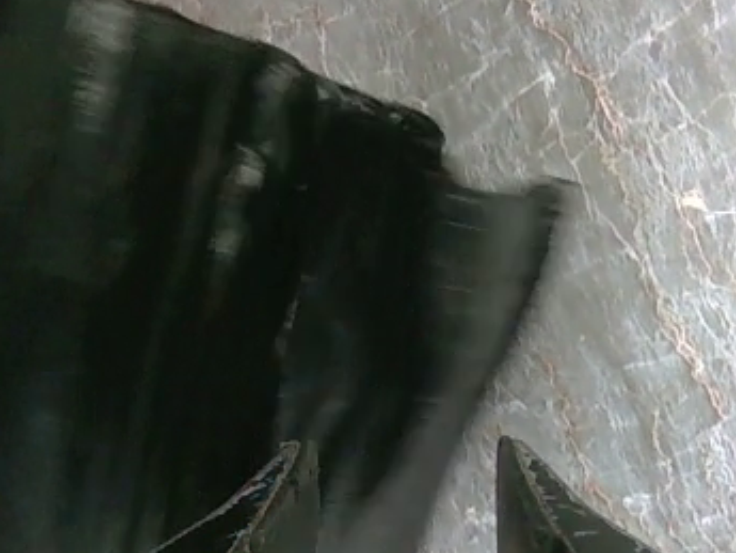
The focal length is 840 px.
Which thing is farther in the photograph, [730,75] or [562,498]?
[730,75]

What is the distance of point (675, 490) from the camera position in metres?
0.194

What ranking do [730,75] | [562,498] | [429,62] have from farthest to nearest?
1. [429,62]
2. [730,75]
3. [562,498]

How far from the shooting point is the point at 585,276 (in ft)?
0.626

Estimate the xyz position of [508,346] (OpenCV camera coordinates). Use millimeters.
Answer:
(34, 17, 200)

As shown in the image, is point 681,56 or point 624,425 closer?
point 681,56

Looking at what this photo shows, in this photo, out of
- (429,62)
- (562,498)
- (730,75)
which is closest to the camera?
(562,498)

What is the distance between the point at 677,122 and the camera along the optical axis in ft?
0.583

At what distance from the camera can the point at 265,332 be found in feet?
0.626

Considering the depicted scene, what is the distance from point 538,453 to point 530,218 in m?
0.059

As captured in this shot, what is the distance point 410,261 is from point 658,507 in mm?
86

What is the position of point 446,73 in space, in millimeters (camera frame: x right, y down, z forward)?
(18, -45, 192)

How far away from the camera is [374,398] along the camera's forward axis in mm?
191

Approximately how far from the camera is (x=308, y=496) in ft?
0.439

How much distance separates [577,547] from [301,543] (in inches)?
1.81

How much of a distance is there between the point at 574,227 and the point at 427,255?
0.113ft

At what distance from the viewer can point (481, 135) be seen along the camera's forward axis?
192 millimetres

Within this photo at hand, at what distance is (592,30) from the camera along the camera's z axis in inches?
7.07

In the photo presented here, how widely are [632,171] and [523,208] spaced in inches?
0.99

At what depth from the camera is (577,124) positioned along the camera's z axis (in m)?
0.184

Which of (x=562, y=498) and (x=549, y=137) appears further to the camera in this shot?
(x=549, y=137)

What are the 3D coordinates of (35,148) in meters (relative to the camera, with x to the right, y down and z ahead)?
(-0.076, -0.029, 0.199)

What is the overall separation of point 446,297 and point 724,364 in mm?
65
